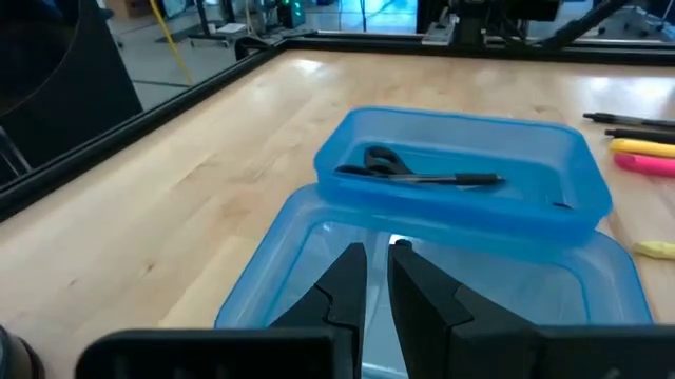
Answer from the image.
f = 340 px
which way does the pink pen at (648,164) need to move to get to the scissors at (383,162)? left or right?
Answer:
left
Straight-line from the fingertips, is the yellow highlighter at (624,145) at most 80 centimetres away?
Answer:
yes
